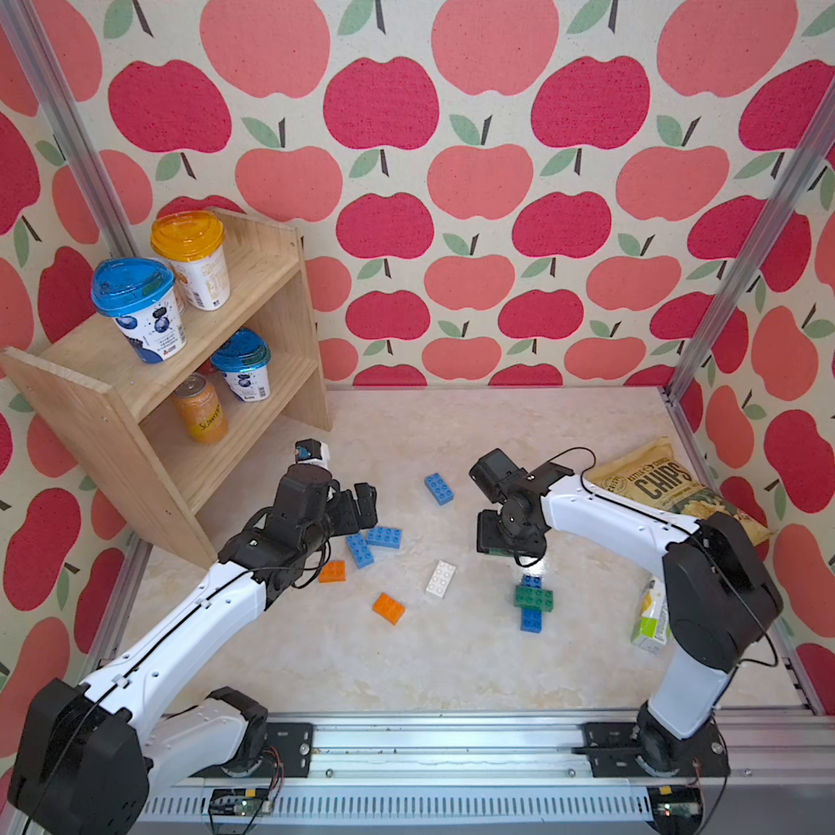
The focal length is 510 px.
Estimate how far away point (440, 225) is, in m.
0.974
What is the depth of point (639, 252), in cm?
101.3
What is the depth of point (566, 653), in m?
0.849
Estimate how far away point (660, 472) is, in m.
0.990
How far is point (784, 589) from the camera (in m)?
0.918
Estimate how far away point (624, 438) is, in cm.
114.6
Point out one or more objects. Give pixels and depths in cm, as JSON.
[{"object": "wooden shelf unit", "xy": [178, 442], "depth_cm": 85.8}, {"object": "orange drink can", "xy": [202, 411], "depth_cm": 79.9}, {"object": "white lego brick", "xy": [439, 584], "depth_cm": 91.1}, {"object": "blue lid yogurt cup", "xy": [145, 303], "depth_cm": 59.6}, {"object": "aluminium base rail", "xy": [787, 786], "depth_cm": 74.8}, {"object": "orange lid yogurt cup", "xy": [191, 239], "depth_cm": 66.3}]
